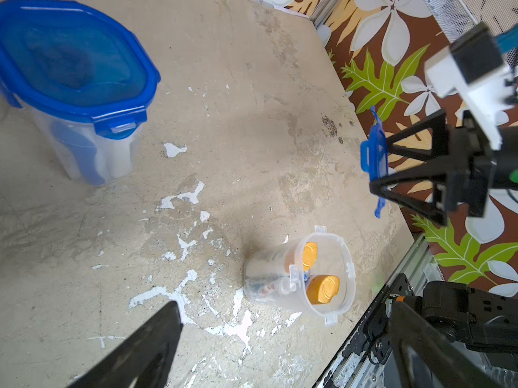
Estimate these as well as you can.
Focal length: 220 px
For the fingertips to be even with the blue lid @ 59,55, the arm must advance 96 mm.
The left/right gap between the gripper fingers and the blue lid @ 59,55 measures 142 mm to the left.
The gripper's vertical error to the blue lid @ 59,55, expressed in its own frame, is 98 mm up.
